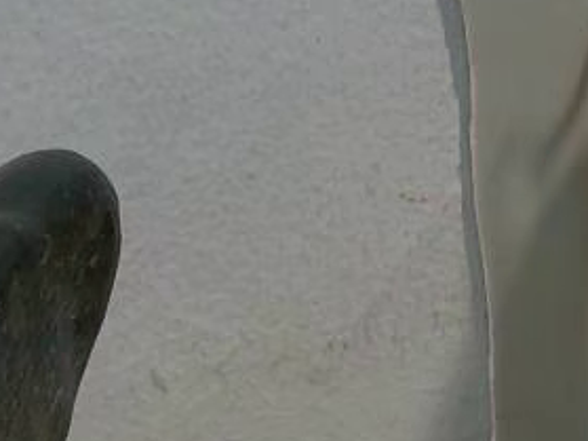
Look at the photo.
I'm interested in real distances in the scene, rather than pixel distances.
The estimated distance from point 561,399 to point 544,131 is 0.09 m.
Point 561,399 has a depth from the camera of 0.29 m.
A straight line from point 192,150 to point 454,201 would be 0.08 m long.
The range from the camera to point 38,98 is 0.24 m.
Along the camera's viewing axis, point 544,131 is 0.26 m out.
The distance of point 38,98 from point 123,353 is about 0.08 m.
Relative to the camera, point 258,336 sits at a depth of 0.27 m.
